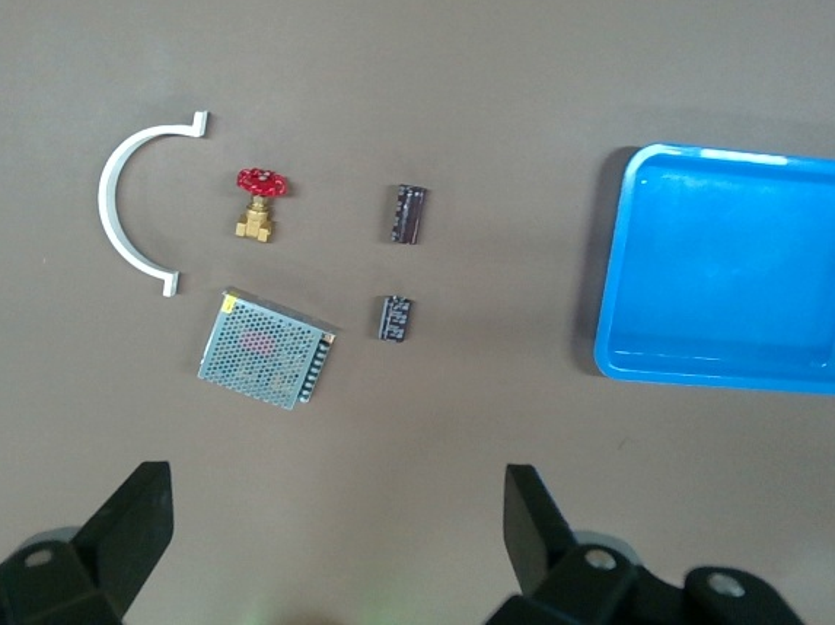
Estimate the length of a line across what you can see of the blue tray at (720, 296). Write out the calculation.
Real size ≈ 26.3 cm
Opposite edges: (713, 384), (729, 150)
Size in the image = √((729 − 713)² + (384 − 150)²) = 235 px
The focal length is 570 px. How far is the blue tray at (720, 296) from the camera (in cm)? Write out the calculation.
Depth = focal length × real size / size in the image = 570 × 26.3 / 235 = 63.8 cm
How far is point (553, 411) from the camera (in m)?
0.677
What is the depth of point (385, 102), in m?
0.602
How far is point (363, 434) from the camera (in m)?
0.672
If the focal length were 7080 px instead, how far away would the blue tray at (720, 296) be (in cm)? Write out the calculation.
Depth = focal length × real size / size in the image = 7080 × 26.3 / 235 = 792.4 cm
